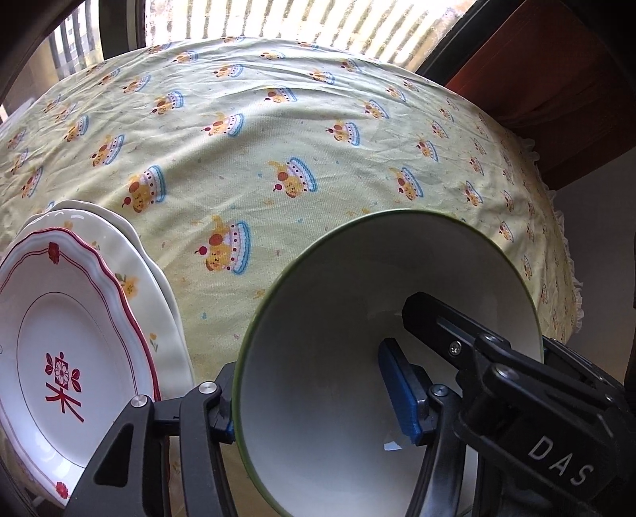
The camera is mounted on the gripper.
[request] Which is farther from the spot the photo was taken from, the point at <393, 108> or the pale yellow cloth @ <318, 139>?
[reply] The more distant is the point at <393, 108>.
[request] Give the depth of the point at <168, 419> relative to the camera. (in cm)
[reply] I'd estimate 6 cm.
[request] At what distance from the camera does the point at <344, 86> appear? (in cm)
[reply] Somewhere near 24 cm.
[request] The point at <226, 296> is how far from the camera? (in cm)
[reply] It's roughly 14 cm from the lens.
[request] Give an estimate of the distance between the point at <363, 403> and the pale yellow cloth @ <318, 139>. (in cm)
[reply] They're about 21 cm apart.
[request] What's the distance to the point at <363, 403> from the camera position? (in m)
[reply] Approximately 0.11 m.
